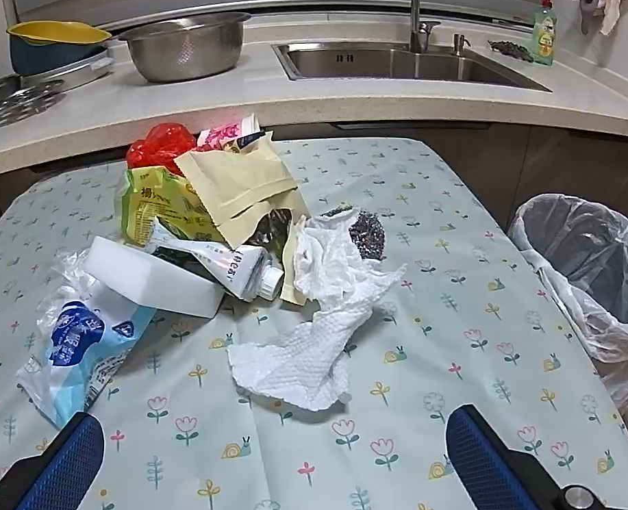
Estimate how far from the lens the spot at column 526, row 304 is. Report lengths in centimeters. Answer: 35.6 cm
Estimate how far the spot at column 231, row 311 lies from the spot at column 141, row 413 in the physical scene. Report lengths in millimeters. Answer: 120 mm
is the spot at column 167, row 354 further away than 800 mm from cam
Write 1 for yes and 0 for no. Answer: 0
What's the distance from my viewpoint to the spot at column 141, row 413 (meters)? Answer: 0.273 m
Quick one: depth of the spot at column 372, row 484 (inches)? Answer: 9.2 in
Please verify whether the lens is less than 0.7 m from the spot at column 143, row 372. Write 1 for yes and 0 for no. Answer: 1
